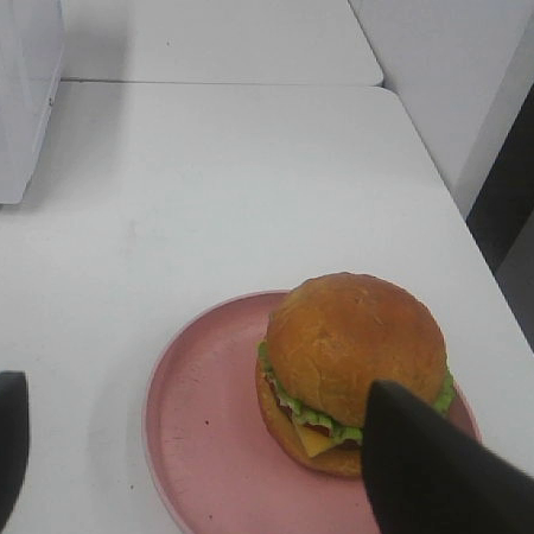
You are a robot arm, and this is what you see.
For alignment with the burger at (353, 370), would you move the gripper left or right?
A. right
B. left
A.
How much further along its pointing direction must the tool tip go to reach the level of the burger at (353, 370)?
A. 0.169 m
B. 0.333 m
A.
